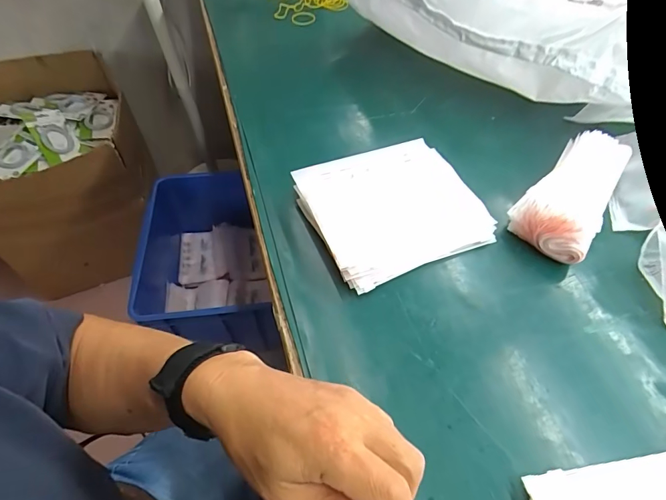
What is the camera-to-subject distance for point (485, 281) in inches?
17.72

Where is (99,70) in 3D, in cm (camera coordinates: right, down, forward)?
(-70.0, -53.8, 120.2)

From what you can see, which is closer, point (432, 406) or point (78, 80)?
point (432, 406)

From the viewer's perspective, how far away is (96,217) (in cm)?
107.1

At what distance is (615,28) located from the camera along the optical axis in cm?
49.6

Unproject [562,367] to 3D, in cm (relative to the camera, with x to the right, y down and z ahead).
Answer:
(22.0, 11.3, 38.5)

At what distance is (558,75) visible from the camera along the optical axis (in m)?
0.55

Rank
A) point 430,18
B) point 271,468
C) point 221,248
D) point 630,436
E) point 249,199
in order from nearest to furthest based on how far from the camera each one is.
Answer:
point 271,468 < point 630,436 < point 249,199 < point 430,18 < point 221,248

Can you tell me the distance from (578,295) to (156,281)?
115.9cm

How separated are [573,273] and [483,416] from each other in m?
0.21

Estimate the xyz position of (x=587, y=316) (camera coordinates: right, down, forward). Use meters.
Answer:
(0.266, 0.070, 0.420)

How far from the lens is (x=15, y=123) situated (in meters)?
1.15

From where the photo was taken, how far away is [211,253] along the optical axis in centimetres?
132.5

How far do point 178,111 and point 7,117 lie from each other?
47.1 centimetres

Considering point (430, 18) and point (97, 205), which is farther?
point (97, 205)

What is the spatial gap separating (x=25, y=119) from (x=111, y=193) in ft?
1.26

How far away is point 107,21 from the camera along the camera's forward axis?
1.09m

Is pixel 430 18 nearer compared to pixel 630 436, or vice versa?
pixel 630 436

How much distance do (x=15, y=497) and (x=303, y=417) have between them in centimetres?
15.5

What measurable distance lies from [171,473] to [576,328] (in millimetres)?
477

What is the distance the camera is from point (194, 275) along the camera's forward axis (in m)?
1.28

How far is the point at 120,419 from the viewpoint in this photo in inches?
12.31

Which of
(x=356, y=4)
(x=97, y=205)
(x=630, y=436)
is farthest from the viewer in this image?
(x=97, y=205)
